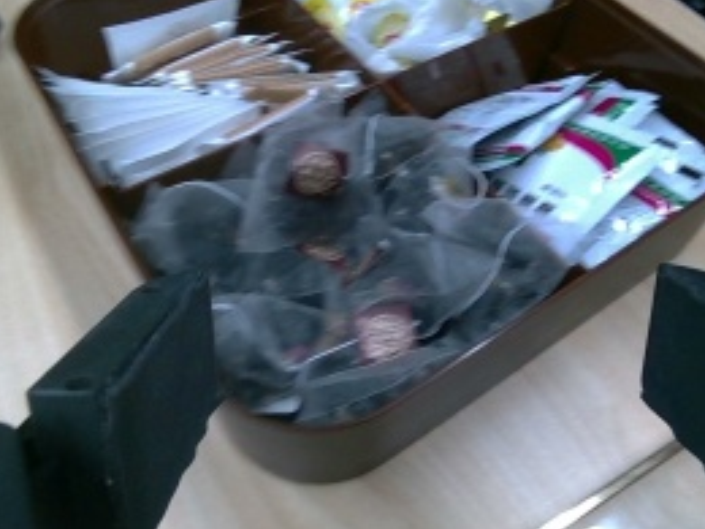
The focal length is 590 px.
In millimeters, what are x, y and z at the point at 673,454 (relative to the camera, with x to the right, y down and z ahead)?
(123, 73, 220)

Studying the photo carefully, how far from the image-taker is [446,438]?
0.225m

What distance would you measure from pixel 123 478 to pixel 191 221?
0.519 ft

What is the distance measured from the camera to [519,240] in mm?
208

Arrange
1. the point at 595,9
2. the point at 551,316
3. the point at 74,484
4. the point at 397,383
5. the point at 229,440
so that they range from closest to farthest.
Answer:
the point at 74,484 → the point at 397,383 → the point at 551,316 → the point at 229,440 → the point at 595,9

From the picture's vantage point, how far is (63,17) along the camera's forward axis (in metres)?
0.272

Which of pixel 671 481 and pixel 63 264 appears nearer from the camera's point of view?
pixel 671 481

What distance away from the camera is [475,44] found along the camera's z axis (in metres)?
0.280

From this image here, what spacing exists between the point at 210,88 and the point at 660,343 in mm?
214

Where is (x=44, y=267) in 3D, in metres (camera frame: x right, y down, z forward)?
(-0.136, 0.001, 0.266)

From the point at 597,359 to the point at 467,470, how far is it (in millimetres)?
75

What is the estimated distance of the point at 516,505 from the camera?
0.212 meters

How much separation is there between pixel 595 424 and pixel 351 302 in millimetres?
112

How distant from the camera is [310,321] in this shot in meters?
0.198

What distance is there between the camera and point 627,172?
0.233 metres

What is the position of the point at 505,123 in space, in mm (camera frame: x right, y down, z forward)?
(65, -60, 246)

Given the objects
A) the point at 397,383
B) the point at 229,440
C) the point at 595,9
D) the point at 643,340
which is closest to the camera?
the point at 397,383

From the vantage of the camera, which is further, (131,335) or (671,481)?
(671,481)

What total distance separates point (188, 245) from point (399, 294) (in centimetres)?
7.7

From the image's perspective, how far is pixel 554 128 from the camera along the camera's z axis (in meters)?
0.249

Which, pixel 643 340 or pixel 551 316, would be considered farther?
pixel 643 340

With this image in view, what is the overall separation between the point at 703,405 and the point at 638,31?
251mm

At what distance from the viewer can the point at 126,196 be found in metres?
0.221
